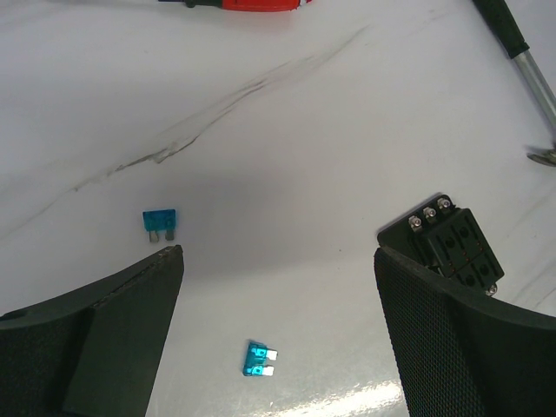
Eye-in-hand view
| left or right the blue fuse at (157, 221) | left |
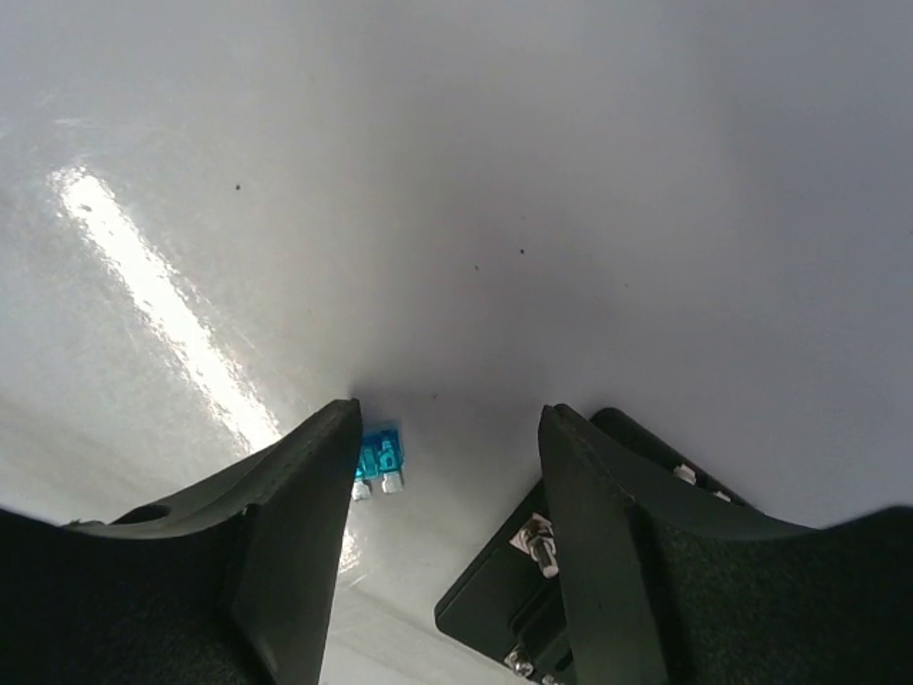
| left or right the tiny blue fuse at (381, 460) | left |
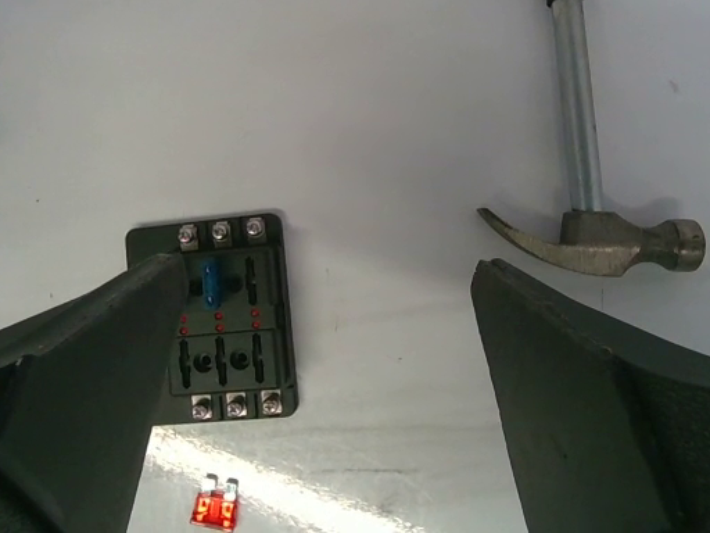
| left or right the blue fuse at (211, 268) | left |
